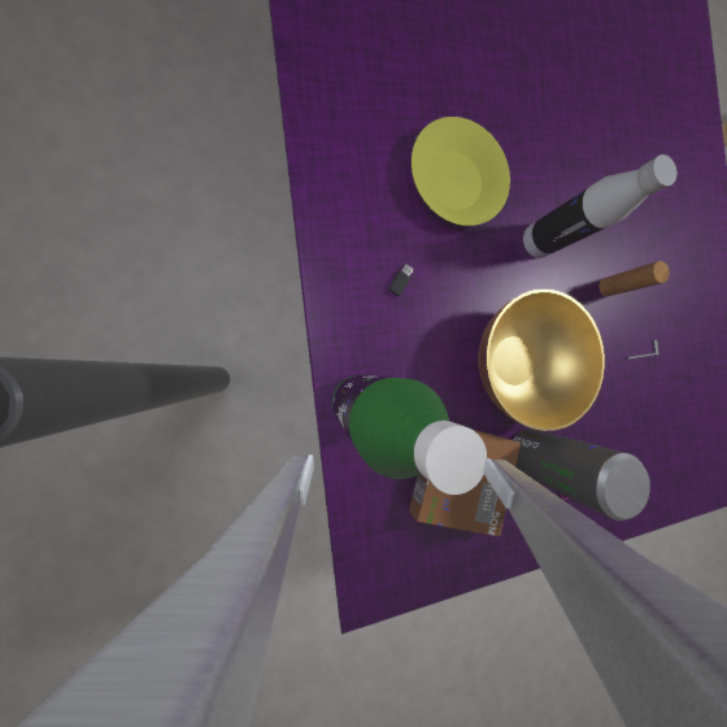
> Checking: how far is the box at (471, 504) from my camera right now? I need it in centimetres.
About 33 centimeters
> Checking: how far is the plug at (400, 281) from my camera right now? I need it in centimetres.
About 34 centimeters
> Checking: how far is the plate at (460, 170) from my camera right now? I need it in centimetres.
About 37 centimeters
